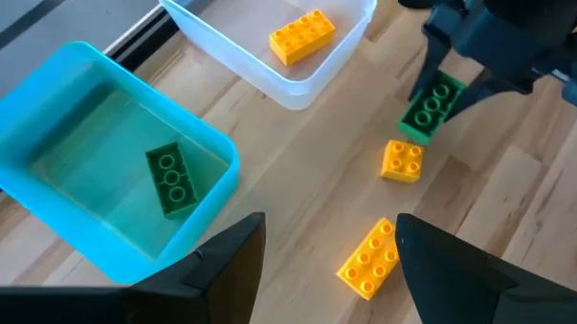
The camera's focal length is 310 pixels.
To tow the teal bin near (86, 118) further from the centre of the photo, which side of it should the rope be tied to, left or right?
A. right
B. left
B
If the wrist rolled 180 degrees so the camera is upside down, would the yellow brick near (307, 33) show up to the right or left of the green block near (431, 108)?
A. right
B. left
A
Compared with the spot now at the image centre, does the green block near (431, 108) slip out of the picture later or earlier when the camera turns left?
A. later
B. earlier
B
